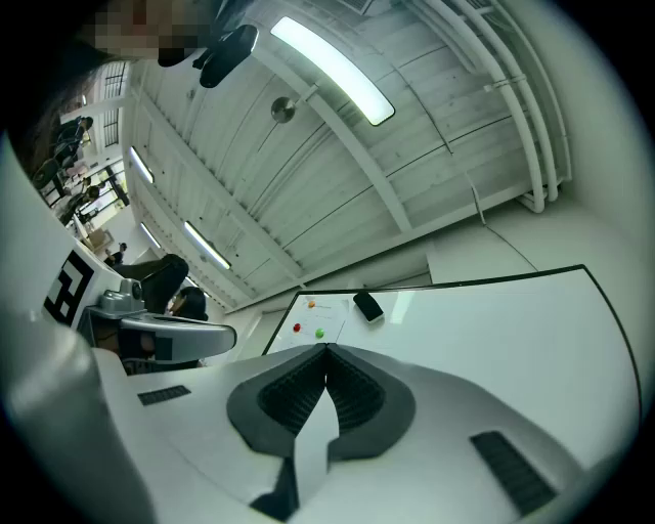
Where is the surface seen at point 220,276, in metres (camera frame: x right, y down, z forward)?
(-2.899, 0.358, 3.725)

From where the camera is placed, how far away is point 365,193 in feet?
4.65

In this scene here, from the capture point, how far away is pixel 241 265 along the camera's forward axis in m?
3.02

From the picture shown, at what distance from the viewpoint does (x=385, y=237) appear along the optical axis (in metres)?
1.63

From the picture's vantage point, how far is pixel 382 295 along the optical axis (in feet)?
1.64

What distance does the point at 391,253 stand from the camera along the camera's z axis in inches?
62.44

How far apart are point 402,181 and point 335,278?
53.47 inches

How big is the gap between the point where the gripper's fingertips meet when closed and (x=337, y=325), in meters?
0.40

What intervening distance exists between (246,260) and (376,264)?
240.7cm

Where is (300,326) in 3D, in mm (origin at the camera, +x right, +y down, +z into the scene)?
(-98, 231, 537)

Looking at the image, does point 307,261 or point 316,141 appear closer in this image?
point 316,141

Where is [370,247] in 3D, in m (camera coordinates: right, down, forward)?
(0.462, -0.175, 1.604)

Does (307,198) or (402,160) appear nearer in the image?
(402,160)

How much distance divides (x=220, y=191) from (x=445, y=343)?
2.69 meters

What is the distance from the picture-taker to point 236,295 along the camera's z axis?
408.7cm

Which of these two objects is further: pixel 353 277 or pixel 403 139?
pixel 353 277

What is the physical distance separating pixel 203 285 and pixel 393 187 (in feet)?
20.34

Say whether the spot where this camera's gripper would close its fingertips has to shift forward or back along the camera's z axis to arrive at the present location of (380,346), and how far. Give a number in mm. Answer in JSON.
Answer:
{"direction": "forward", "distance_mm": 262}

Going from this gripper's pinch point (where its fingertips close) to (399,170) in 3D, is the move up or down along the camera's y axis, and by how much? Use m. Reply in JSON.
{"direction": "up", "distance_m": 0.882}

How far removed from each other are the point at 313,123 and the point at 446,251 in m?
1.62

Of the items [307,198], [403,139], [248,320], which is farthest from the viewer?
[248,320]

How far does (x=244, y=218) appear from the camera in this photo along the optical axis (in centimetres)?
203.2

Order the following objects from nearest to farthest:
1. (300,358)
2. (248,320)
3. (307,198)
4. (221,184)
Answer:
1. (300,358)
2. (307,198)
3. (221,184)
4. (248,320)

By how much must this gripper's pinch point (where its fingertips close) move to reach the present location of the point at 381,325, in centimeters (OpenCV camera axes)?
(16.1, 12.6, 30.7)

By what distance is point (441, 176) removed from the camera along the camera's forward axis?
107.3 centimetres

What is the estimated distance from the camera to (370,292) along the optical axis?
534mm

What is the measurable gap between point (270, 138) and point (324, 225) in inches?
44.82
